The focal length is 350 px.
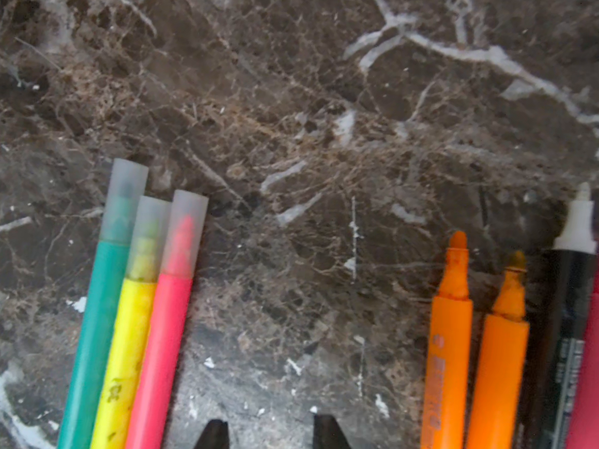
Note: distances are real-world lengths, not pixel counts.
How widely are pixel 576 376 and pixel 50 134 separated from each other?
0.827ft

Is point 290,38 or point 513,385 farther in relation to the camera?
point 290,38

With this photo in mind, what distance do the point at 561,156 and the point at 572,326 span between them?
0.218 feet

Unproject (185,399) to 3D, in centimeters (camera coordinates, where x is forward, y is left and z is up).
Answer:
(15.7, 5.4, -7.7)

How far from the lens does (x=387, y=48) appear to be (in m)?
0.163

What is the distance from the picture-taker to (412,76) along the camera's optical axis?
0.162m

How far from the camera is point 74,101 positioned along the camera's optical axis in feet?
0.541

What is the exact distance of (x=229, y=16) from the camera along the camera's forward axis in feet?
0.543

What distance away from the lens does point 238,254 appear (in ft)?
0.523

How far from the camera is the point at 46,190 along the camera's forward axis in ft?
0.535

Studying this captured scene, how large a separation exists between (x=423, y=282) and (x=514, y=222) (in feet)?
0.148

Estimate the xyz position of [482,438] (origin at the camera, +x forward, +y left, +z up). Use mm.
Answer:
(145, -74, -82)

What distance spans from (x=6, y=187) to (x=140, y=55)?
9.2 cm

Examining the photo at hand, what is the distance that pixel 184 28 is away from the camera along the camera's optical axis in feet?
0.543

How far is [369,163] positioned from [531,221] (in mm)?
72

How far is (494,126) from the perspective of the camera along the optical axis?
161mm

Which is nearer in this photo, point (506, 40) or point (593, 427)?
point (593, 427)

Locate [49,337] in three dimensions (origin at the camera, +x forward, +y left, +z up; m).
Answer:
(0.160, 0.124, -0.052)

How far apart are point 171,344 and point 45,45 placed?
0.498 ft

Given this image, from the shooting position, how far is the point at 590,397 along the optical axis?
0.143 metres
